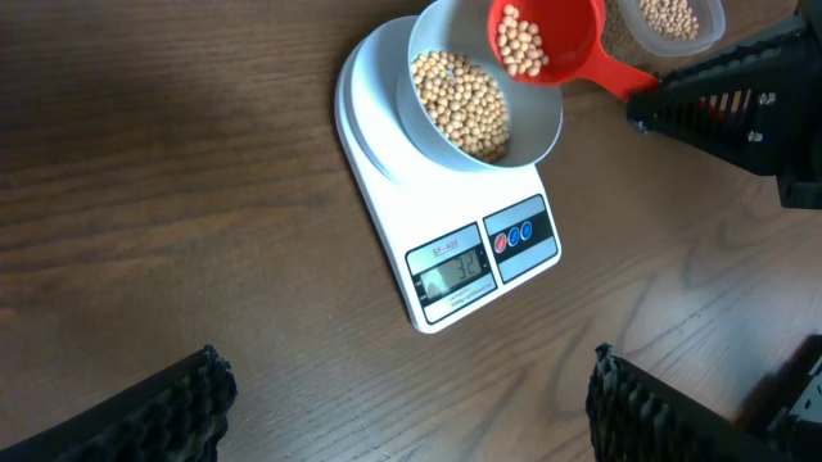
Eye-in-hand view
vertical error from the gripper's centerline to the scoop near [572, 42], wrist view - 6 centimetres up
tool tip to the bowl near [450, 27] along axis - 26 centimetres
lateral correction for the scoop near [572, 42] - 9 centimetres right
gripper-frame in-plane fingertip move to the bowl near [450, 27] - 3 centimetres right, 7 centimetres up
